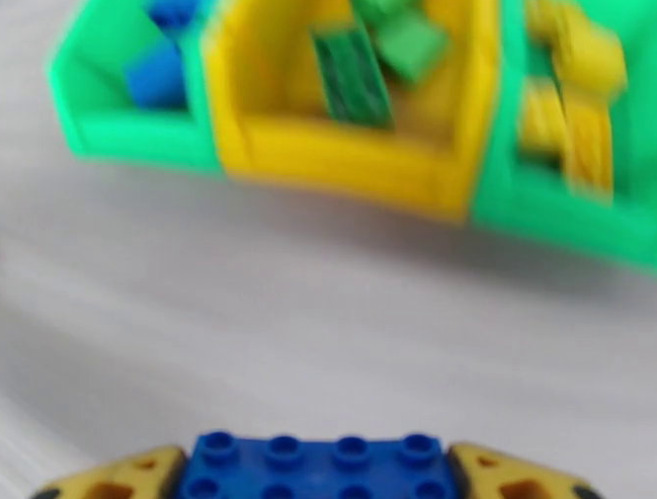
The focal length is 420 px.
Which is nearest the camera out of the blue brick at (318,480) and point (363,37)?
the blue brick at (318,480)
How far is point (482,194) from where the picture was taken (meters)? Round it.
0.17m
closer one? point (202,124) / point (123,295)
point (202,124)
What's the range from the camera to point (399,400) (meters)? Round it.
0.20m
